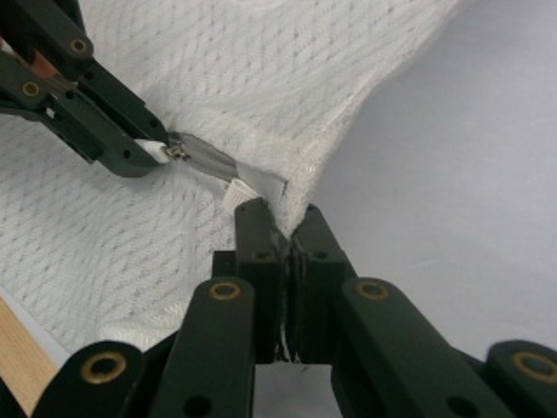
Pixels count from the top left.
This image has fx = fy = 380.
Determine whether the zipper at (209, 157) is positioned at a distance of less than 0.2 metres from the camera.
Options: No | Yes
Yes
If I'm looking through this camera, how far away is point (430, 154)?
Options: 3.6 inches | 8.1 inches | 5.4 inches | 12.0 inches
5.4 inches
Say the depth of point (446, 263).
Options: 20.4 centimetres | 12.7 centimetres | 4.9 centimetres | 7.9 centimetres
12.7 centimetres
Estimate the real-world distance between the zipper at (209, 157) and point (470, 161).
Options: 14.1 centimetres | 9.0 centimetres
9.0 centimetres
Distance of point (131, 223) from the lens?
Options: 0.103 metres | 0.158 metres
0.158 metres
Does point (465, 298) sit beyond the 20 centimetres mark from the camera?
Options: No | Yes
No
